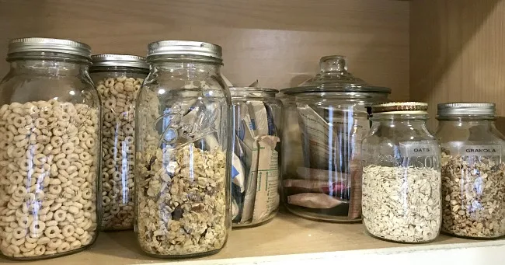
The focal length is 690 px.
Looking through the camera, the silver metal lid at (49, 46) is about 75.5 centimetres away.
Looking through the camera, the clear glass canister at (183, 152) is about 74.7 centimetres away.
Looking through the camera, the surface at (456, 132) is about 84.9 centimetres away.
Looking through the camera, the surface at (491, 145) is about 81.7 centimetres away.
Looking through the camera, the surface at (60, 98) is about 76.6 centimetres away.
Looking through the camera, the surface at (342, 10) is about 110.5 centimetres away.
